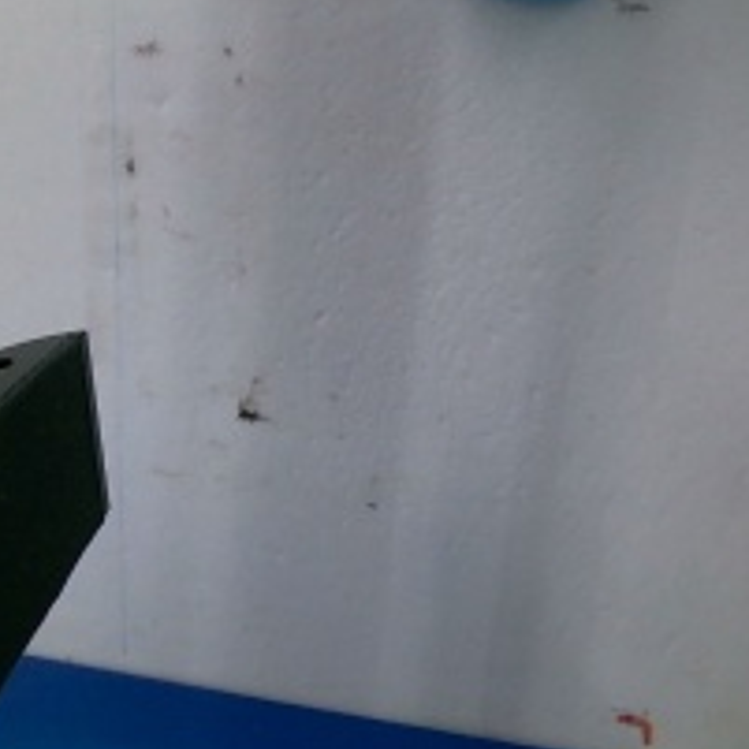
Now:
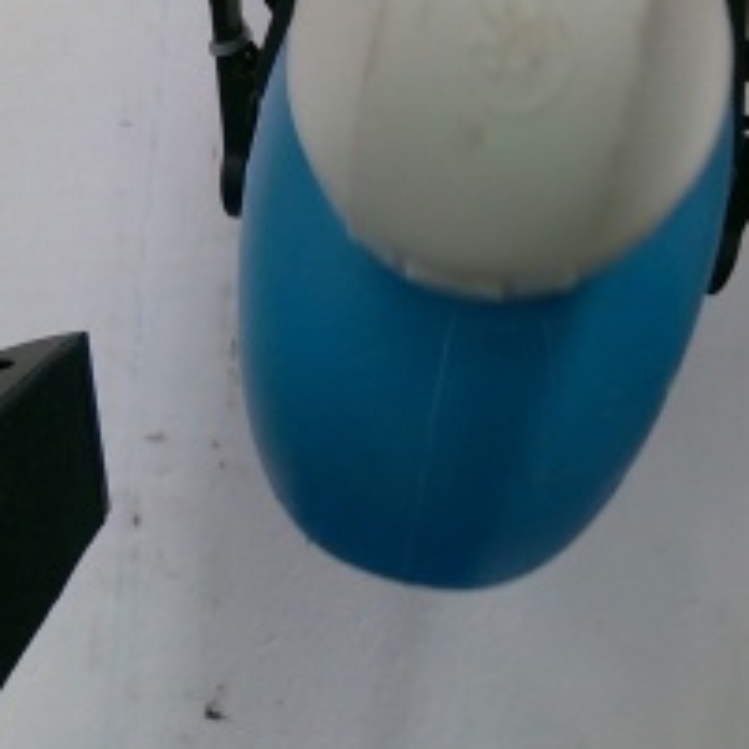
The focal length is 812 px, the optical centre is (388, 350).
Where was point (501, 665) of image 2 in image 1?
[637, 338]
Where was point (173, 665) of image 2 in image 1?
[193, 354]
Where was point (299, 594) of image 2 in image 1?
[354, 253]
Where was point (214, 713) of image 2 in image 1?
[249, 413]
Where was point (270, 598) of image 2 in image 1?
[314, 260]
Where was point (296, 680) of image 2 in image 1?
[354, 367]
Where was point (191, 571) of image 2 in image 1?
[208, 231]
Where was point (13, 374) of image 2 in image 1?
on the gripper
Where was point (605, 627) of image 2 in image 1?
out of view
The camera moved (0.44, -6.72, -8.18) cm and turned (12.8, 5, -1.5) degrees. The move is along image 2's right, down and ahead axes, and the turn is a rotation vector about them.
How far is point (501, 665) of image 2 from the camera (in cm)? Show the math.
Match in image 1: (637, 338)
Lens distortion: small
Without the rotation = (637, 338) rotated by (-12.8, -5, 1.5) degrees = (564, 526)
Disparity in y = 526 − 665 = -139 px
Pixels from centre = 526 − 350 = 176 px
Depth = (focal length × move down − pixels from centre × move ahead) / disparity = (812 × (-6.72) − 176 × (-8.18)) / (-139) = (-5456.64 − (-1439.68)) / (-139) = -4016.96 / (-139) = 28.9 cm
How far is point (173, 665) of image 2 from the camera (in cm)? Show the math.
Match in image 1: (193, 354)
Lens distortion: small
Without the rotation = (193, 354) rotated by (-12.8, -5, 1.5) degrees = (107, 535)
Disparity in y = 535 − 665 = -130 px
Pixels from centre = 535 − 350 = 185 px
Depth = (focal length × move down − pixels from centre × move ahead) / disparity = (812 × (-6.72) − 185 × (-8.18)) / (-130) = (-5456.64 − (-1513.3)) / (-130) = -3943.34 / (-130) = 30.3 cm
